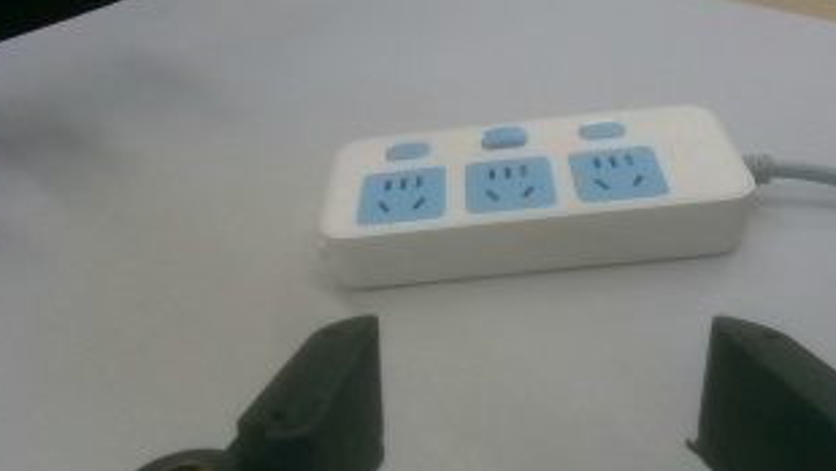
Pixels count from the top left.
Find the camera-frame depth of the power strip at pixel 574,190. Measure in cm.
Close to 22.5 cm.
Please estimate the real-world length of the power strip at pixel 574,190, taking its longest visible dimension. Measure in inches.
Somewhere around 6.5 in.
